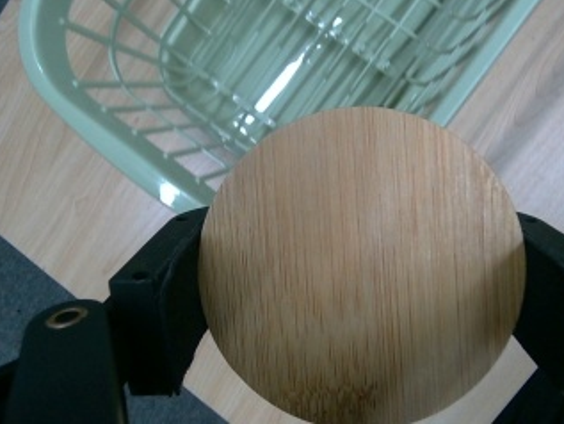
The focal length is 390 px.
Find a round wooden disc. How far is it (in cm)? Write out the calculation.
Position in the image: (362, 269)
Edge pixels: (200, 265), (523, 265)
Size in the image = 523 − 200 = 323 px
True size ≈ 6.1 cm
Distance = focal length × true size / size in the image = 390 × 6.1 / 323 = 7.4 cm
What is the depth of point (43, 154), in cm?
37.8
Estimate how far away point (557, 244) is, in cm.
7.4
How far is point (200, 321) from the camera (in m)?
0.08
